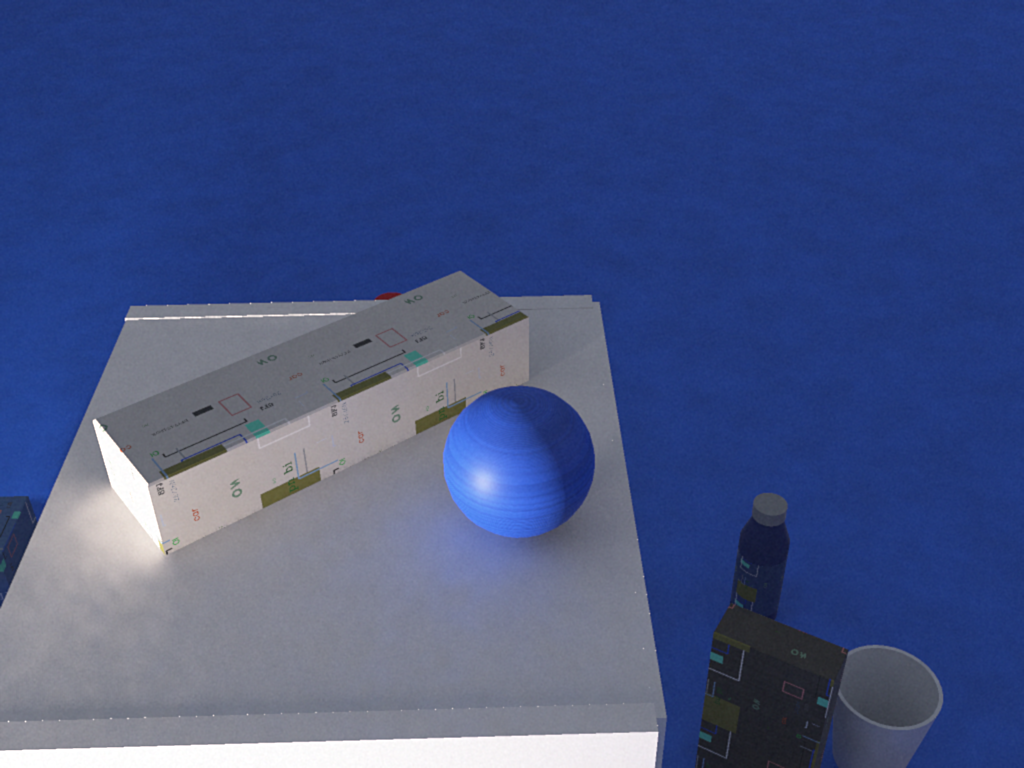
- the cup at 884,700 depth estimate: 983 millimetres
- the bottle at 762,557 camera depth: 1044 millimetres
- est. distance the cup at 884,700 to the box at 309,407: 712 millimetres
